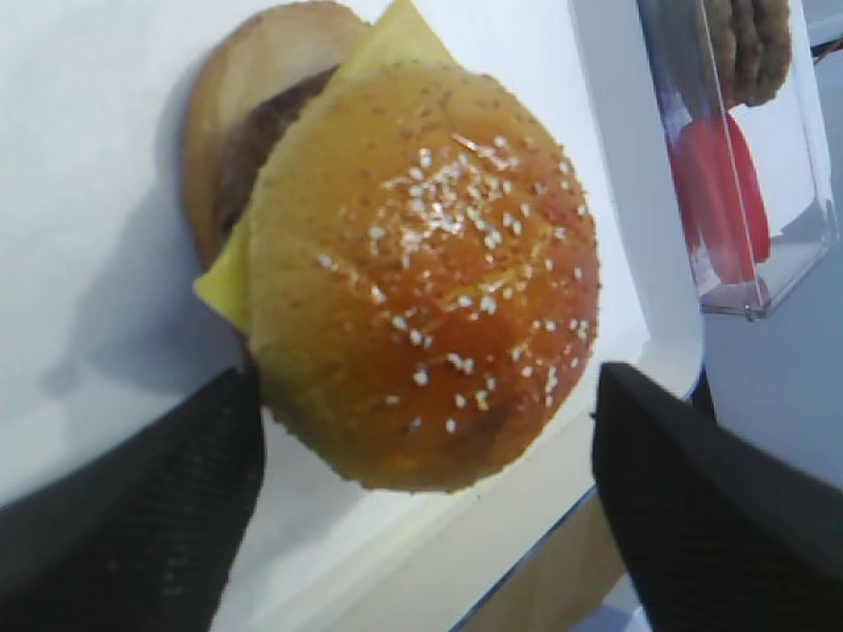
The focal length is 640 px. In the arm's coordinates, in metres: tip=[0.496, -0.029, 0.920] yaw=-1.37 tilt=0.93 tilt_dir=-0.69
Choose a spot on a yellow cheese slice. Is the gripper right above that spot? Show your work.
Yellow cheese slice: pixel (394, 32)
Spot straight below the gripper: (428, 434)
Offset right in the image: about 0.007 m, ignoring height (the point only appears left of the landing spot because of the viewpoint)
Offset up in the image: about 0.090 m
Image right, in the arm's axes = (cos(yaw), sin(yaw)) = (cos(-1.37), sin(-1.37)) = (0.199, -0.980)
Image up, in the arm's axes = (-sin(yaw), cos(yaw)) = (0.980, 0.199)
Move = offset right * image right + offset up * image up = 0.007 * (0.199, -0.980) + 0.090 * (0.980, 0.199) = (0.090, 0.011) m
Target = tip + move = (0.496, -0.029) + (0.090, 0.011) = (0.586, -0.018) m
Distance to move = sqrt(0.090^2 + 0.011^2) = 0.091 m
Lined up (within 0.02 m)? 0.091 >= 0.02, so no
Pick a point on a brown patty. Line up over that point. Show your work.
Brown patty: pixel (258, 133)
Spot straight below the gripper: (428, 434)
Offset right in the image: about -0.023 m
Offset up in the image: about 0.060 m
Image right, in the arm's axes = (cos(yaw), sin(yaw)) = (cos(-1.37), sin(-1.37)) = (0.199, -0.980)
Image up, in the arm's axes = (-sin(yaw), cos(yaw)) = (0.980, 0.199)
Move = offset right * image right + offset up * image up = -0.023 * (0.199, -0.980) + 0.060 * (0.980, 0.199) = (0.054, 0.034) m
Target = tip + move = (0.496, -0.029) + (0.054, 0.034) = (0.550, 0.005) m
Distance to move = sqrt(0.054^2 + 0.034^2) = 0.064 m
Already lined up (within 0.02 m)? 0.064 >= 0.02, so no
